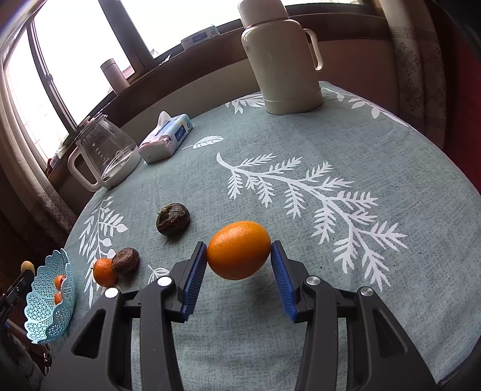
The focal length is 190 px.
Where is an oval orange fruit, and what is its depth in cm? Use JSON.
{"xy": [239, 250], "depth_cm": 11.0}
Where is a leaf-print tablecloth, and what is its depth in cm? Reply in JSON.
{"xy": [331, 135], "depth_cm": 22.1}
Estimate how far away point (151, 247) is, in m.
0.211
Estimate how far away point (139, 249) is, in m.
0.216
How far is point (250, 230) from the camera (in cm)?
11.6
